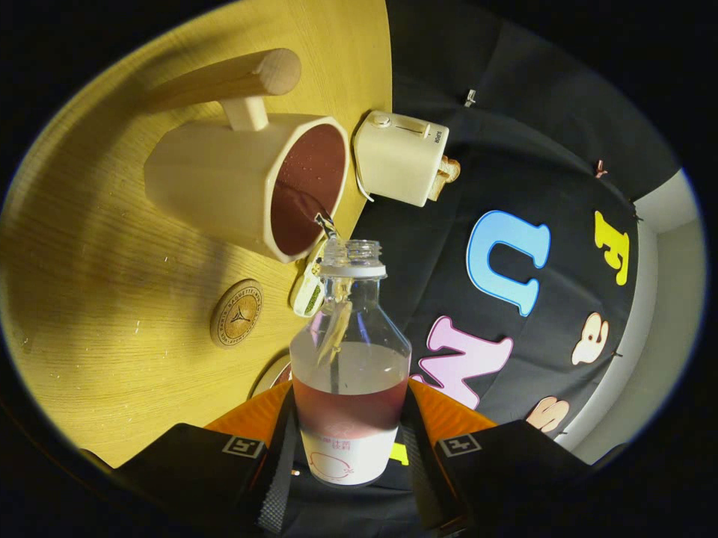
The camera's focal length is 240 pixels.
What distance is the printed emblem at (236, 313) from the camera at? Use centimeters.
approximately 23.3 centimeters
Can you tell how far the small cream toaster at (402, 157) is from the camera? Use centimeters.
approximately 36.3 centimeters
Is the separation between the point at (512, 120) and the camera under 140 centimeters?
yes
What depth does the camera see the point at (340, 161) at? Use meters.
approximately 0.126 meters
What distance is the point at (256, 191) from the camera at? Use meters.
approximately 0.073 meters
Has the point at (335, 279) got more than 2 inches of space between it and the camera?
yes
